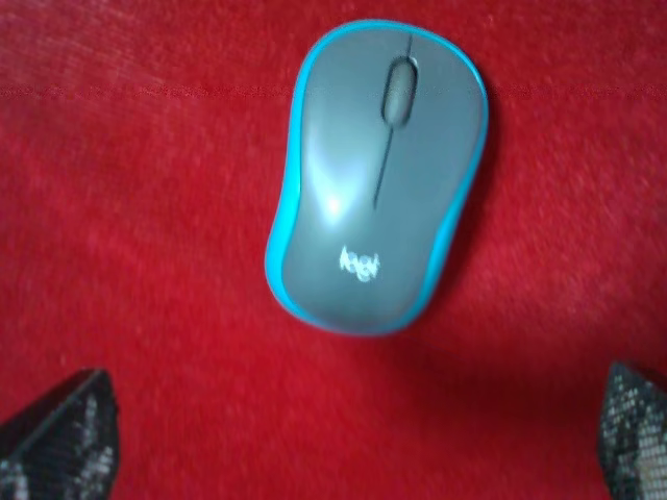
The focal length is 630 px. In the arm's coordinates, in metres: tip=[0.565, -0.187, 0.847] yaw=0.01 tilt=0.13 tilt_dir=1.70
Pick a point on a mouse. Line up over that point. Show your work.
Mouse: pixel (390, 111)
Going straight down, the gripper lands at: (349, 294)
Error right in the image ≈ 0.013 m
Error up in the image ≈ 0.053 m
Image right, in the arm's axes = (cos(yaw), sin(yaw)) = (cos(0.01), sin(0.01)) = (1.000, 0.010)
Image up, in the arm's axes = (-sin(yaw), cos(yaw)) = (-0.010, 1.000)
Move = error right × image right + error up × image up = 0.013 × (1.000, 0.010) + 0.053 × (-0.010, 1.000) = (0.012, 0.053) m
New position = tip + move = (0.565, -0.187) + (0.012, 0.053) = (0.577, -0.134) m
Length of the move = √(0.012² + 0.053²) = 0.054 m
Lined up before the move (within 0.02 m)? 0.054 ≥ 0.02, so no
